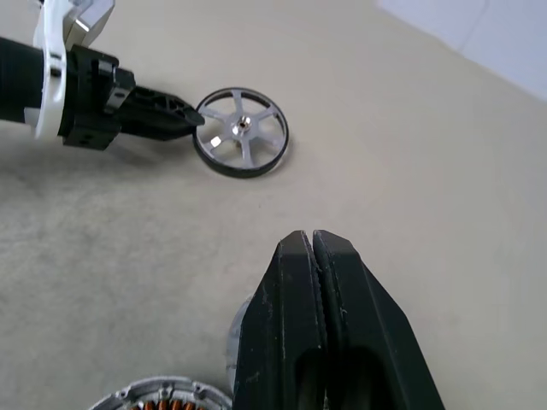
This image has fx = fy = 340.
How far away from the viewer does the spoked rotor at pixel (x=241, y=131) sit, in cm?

29.7 centimeters.

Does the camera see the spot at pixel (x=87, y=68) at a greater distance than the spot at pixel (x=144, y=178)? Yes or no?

No.

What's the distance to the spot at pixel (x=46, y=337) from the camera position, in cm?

18.3 centimeters.

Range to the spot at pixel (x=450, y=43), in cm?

56.8 centimeters.

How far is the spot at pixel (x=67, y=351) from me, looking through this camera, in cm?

18.1 centimeters.

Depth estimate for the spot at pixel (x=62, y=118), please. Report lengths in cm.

20.7 centimeters.

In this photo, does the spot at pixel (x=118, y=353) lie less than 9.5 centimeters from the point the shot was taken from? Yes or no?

No.

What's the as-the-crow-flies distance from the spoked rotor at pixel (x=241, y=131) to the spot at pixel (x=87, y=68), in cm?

12.8 centimeters.

